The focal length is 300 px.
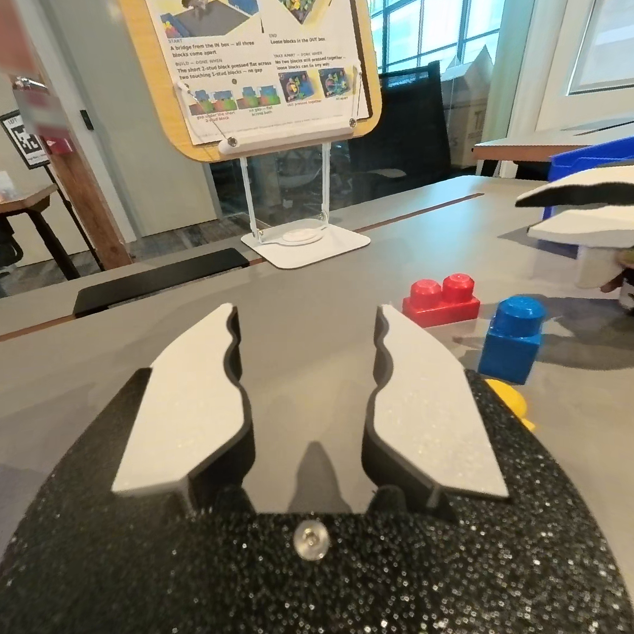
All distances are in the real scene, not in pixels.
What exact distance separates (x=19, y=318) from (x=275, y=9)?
0.545 meters

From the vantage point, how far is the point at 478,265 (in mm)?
397

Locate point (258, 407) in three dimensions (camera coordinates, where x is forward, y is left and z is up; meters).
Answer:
(0.231, 0.046, -0.071)

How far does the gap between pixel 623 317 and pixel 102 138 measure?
3.951 metres

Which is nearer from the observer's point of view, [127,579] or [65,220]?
[127,579]

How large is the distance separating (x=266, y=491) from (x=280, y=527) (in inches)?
5.74

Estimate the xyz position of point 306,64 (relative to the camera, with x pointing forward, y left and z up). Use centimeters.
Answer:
(45.0, 1.7, 36.0)

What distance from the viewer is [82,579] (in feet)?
0.148

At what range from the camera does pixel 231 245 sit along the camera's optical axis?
0.586 meters

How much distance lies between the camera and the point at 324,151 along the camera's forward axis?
52.2cm

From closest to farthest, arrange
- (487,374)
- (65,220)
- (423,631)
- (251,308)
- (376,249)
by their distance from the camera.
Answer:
(423,631)
(487,374)
(251,308)
(376,249)
(65,220)

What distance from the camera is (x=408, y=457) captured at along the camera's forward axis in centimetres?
6.6

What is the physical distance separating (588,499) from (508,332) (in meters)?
0.101

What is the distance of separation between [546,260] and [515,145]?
516 millimetres

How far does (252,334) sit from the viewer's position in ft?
1.037

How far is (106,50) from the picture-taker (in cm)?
274.2

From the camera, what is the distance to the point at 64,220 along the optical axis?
3050 mm

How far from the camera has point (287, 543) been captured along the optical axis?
48 millimetres

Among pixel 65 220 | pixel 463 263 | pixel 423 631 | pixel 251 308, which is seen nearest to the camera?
pixel 423 631

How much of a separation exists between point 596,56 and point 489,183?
3923mm

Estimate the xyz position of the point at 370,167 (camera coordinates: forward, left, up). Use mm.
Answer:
(1229, -205, 582)

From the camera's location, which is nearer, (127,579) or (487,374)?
(127,579)

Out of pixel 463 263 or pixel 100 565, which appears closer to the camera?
pixel 100 565
